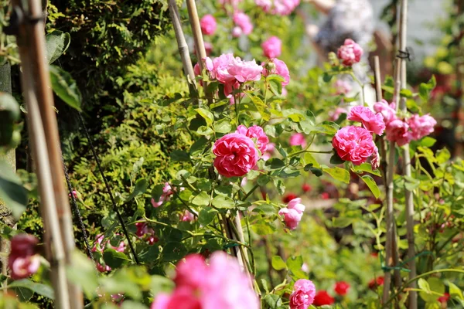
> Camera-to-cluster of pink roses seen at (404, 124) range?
5.3 ft
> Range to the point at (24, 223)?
5.1 ft
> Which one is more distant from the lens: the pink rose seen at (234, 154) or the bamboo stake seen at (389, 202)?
The bamboo stake
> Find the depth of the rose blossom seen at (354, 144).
4.4 ft
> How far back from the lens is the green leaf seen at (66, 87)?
3.4 ft
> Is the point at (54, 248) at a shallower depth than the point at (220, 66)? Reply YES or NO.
YES
